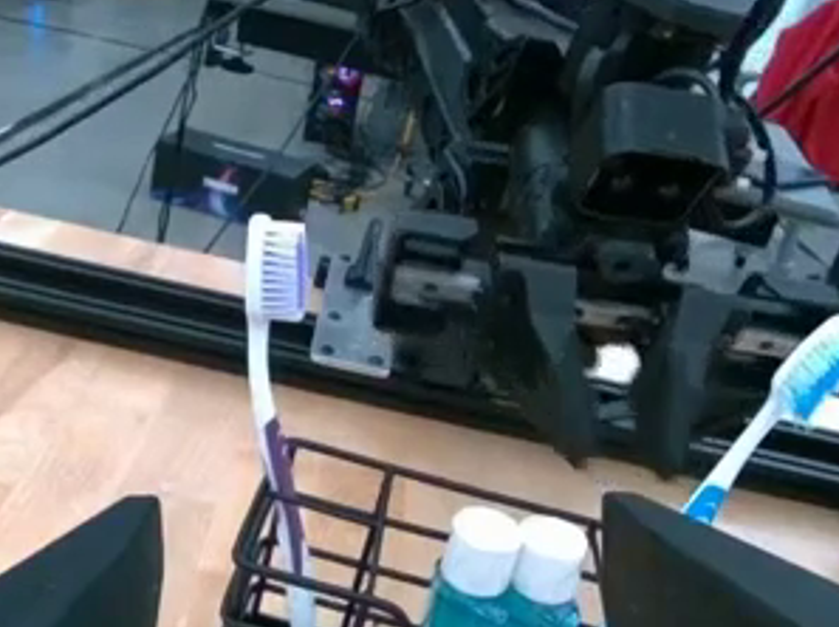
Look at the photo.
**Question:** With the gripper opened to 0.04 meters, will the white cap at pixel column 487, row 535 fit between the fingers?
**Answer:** Yes.

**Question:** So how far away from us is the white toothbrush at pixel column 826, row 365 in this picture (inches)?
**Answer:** Close to 10.4 inches.

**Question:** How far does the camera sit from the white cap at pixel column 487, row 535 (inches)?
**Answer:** The depth is 11.6 inches.

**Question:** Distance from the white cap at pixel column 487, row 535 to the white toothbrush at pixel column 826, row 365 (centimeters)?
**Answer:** ~11.1 centimeters

